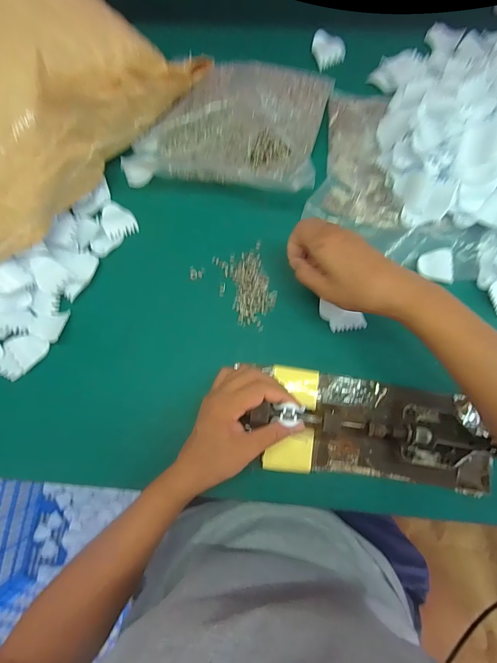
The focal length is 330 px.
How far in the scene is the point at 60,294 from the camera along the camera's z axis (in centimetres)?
39.0

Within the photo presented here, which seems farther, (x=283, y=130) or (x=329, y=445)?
(x=283, y=130)

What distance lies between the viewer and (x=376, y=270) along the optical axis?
280mm

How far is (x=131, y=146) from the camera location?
0.426 meters

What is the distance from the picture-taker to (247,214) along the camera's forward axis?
43.7 centimetres

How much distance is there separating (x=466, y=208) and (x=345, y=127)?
18.7 centimetres

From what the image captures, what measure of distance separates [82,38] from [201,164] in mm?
166

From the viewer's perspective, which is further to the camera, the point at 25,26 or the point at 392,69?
the point at 392,69

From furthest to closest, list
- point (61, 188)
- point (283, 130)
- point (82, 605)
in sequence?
point (283, 130) > point (61, 188) > point (82, 605)

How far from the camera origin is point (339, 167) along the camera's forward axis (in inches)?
17.11

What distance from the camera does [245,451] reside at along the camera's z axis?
1.030 feet

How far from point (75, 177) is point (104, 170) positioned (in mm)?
56

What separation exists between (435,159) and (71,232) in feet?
1.416

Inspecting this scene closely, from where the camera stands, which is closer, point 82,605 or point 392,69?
point 82,605

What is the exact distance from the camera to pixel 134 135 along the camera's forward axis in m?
0.415

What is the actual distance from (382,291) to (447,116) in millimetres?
253

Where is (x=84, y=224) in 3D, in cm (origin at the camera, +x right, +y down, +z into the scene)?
(-20.9, -13.5, 41.8)

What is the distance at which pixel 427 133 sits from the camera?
0.382 m

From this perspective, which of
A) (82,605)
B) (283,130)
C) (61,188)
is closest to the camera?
(82,605)

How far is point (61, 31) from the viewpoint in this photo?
0.331 metres

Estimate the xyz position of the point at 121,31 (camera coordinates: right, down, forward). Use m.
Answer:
(-0.144, -0.342, 0.375)

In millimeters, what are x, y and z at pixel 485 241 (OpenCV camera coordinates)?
(283, -107, 393)

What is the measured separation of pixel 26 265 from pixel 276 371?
0.313 metres
